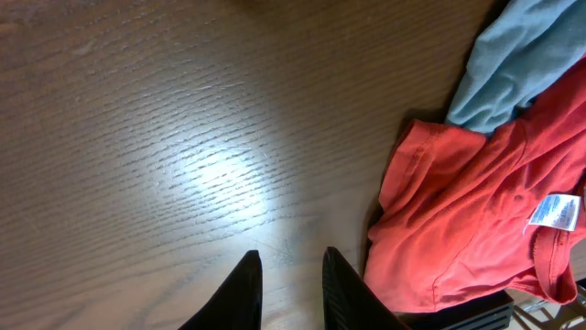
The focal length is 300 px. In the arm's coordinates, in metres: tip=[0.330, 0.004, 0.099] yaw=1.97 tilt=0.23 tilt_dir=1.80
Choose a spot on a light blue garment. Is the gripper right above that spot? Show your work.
Light blue garment: pixel (529, 46)
Going straight down, the gripper lands at: (251, 141)
Gap right in the image ~ 0.181 m
Gap up in the image ~ 0.057 m
Image right, in the arm's axes = (cos(yaw), sin(yaw)) = (cos(1.97), sin(1.97)) = (-0.389, 0.921)
Image up, in the arm's axes = (-sin(yaw), cos(yaw)) = (-0.921, -0.389)
Move = gap right * image right + gap up * image up = 0.181 * (-0.389, 0.921) + 0.057 * (-0.921, -0.389) = (-0.123, 0.145) m
Target = tip + move = (0.330, 0.004) + (-0.123, 0.145) = (0.207, 0.149) m
Length of the move = sqrt((-0.123)**2 + 0.145**2) = 0.190 m
Lined up (within 0.02 m)? 0.190 >= 0.02, so no
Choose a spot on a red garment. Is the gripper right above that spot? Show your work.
Red garment: pixel (467, 183)
Going straight down, the gripper lands at: (251, 141)
Gap right in the image ~ 0.149 m
Gap up in the image ~ -0.033 m
Image right, in the arm's axes = (cos(yaw), sin(yaw)) = (cos(1.97), sin(1.97)) = (-0.389, 0.921)
Image up, in the arm's axes = (-sin(yaw), cos(yaw)) = (-0.921, -0.389)
Move = gap right * image right + gap up * image up = 0.149 * (-0.389, 0.921) + (-0.033) * (-0.921, -0.389) = (-0.028, 0.150) m
Target = tip + move = (0.330, 0.004) + (-0.028, 0.150) = (0.302, 0.154) m
Length of the move = sqrt((-0.028)**2 + 0.150**2) = 0.153 m
Lined up (within 0.02 m)? 0.153 >= 0.02, so no
